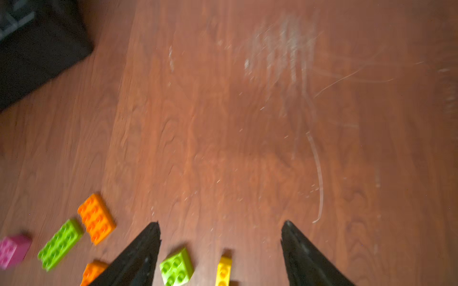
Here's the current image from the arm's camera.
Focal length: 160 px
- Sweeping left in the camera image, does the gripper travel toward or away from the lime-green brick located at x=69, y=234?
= toward
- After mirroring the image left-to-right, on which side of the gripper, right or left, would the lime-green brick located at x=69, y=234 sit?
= right
